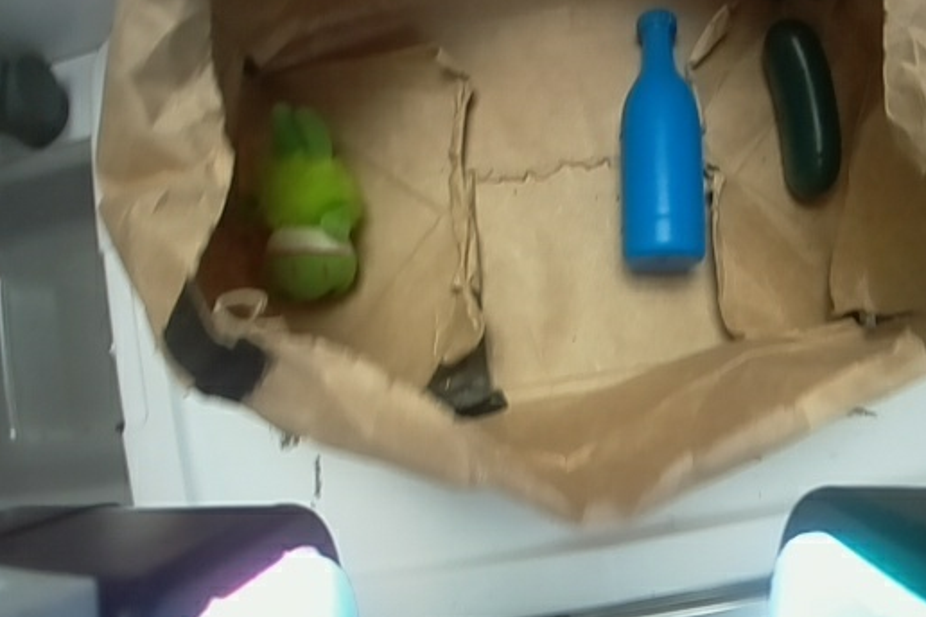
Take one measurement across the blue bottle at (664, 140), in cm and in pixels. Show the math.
Real size ≈ 3.1 cm
Edges: (621, 142), (700, 140)
Size in pixels = sqrt((700 - 621)^2 + (142 - 140)^2) = 79 px
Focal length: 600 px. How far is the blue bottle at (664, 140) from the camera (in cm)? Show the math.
Distance from the camera = focal length * real size / size in pixels = 600 * 3.1 / 79 = 23.5 cm
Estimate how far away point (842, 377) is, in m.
0.124
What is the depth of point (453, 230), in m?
0.251
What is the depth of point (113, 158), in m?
0.161
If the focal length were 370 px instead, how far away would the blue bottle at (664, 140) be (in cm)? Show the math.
Distance from the camera = focal length * real size / size in pixels = 370 * 3.1 / 79 = 14.5 cm
